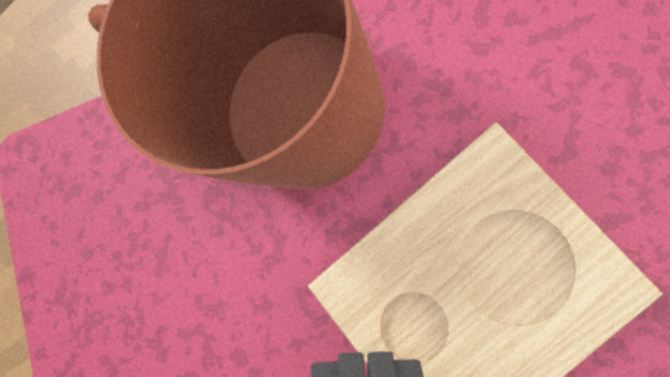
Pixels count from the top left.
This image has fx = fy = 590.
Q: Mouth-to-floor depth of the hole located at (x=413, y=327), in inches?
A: around 0.2 inches
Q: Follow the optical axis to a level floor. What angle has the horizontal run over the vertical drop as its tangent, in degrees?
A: around 16 deg
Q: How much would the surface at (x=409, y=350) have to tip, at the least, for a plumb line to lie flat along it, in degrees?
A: around 90 deg
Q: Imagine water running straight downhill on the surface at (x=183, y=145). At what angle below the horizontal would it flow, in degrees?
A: around 86 deg
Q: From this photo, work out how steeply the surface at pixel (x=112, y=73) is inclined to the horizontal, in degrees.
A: around 88 deg
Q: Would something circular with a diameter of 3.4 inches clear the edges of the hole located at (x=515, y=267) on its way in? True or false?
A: false
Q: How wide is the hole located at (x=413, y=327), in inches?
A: around 1.2 inches
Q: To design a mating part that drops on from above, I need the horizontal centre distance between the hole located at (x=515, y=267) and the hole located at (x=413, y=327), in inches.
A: around 2.0 inches
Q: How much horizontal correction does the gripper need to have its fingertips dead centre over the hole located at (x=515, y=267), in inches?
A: around 1.9 inches
